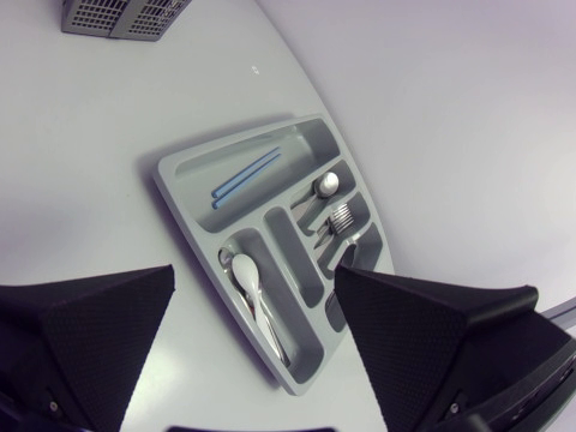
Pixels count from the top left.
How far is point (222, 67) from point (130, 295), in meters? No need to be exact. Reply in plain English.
The real-world distance between point (222, 67) and point (130, 295) is approximately 0.42 m.

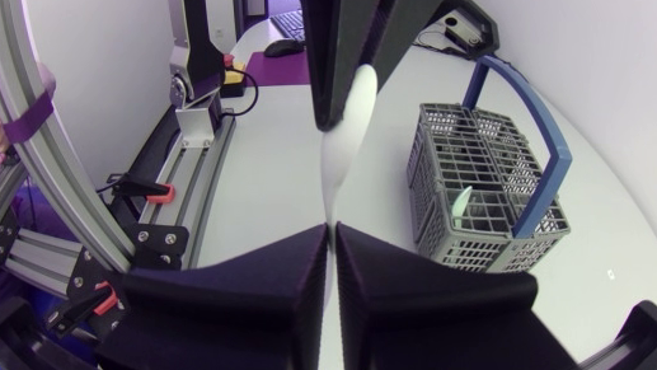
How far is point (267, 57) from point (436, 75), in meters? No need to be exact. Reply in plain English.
The real-world distance between point (267, 57) and point (436, 75) is approximately 0.49 m.

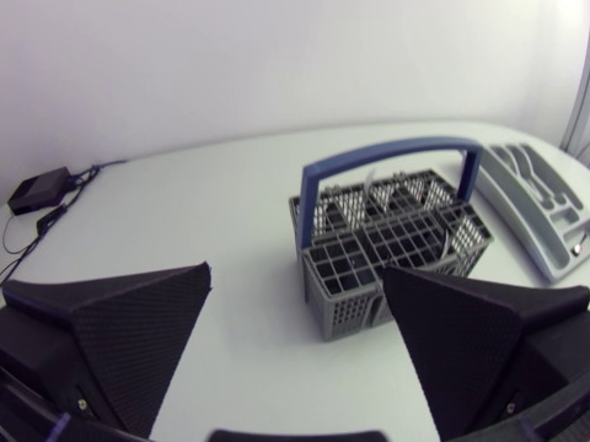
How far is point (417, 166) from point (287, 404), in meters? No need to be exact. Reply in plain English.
The real-world distance between point (417, 166) and point (287, 404) is approximately 0.53 m.

